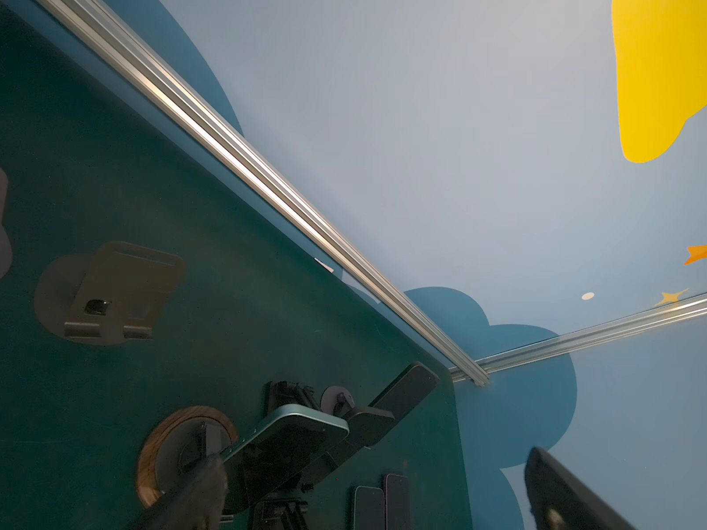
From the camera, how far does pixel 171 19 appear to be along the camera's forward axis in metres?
0.34

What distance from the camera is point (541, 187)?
0.44 meters

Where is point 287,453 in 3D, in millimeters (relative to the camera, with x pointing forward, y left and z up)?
(217, 49, -133)

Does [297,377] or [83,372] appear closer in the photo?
[83,372]

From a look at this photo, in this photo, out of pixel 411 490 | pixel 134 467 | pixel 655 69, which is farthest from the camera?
pixel 411 490

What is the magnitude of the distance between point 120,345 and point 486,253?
1.773ft

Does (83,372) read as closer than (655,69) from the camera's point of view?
Yes

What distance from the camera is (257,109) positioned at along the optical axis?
398mm

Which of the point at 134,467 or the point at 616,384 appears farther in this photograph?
the point at 616,384

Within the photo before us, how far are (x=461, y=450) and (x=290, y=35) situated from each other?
2.897ft

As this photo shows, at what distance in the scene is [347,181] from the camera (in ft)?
1.51

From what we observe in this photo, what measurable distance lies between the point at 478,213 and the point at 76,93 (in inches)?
20.70

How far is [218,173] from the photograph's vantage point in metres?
0.45

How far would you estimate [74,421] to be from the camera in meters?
0.24

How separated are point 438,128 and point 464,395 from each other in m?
0.71

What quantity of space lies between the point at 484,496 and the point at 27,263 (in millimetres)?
896

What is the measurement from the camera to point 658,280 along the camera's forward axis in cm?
56.5

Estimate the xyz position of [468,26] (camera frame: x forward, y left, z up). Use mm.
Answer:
(322, -122, 230)

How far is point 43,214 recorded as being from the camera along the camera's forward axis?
29.0 cm

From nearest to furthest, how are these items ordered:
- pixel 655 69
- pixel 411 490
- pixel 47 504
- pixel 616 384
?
pixel 47 504 < pixel 655 69 < pixel 411 490 < pixel 616 384

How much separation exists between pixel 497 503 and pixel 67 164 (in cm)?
94.5

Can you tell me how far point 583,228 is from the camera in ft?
1.61

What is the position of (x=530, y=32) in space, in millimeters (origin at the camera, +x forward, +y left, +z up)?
(320, -188, 227)
